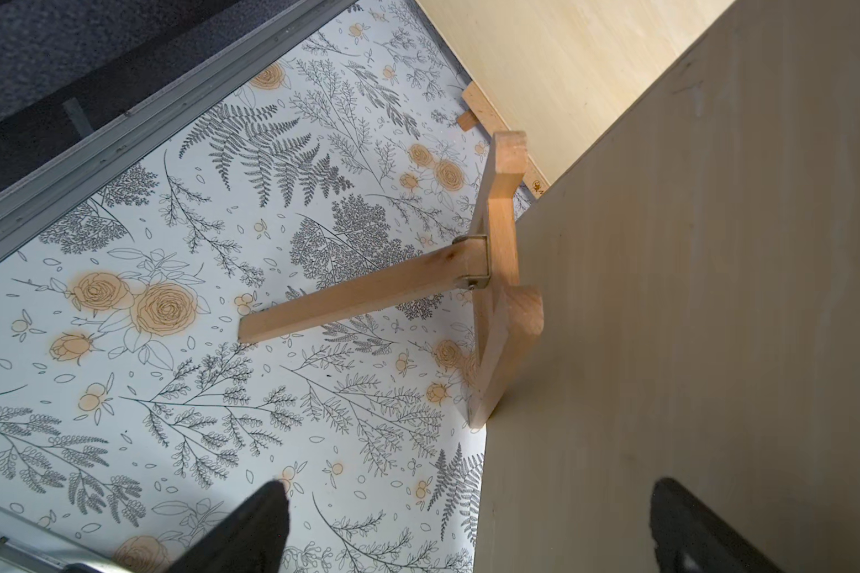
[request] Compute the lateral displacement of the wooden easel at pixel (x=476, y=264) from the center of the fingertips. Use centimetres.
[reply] 0.6 right
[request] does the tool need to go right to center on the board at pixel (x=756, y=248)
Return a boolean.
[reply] True
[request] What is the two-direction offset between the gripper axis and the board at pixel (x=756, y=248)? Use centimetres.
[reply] 8.1 right, 4.9 up
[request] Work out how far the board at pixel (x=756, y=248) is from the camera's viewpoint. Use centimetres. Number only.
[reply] 10.4
